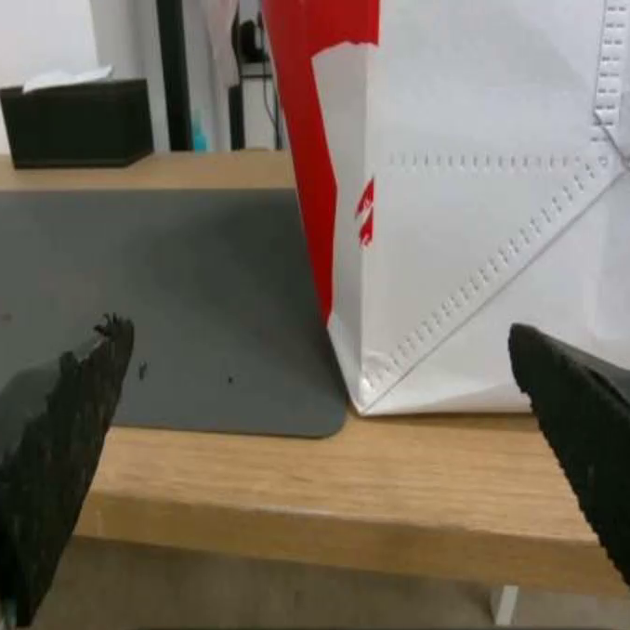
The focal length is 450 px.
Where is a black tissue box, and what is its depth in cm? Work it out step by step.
Pixel: (94, 124)
Edges: (7, 130), (149, 121)
Size in the image = √((149 - 7)² + (130 - 121)²) = 142 px
Actual size ≈ 22.6 cm
Depth = focal length · actual size / size in the image = 450 · 22.6 / 142 = 71.6 cm
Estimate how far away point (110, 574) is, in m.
1.170
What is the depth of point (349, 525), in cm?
22.4
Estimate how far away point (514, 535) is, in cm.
21.6
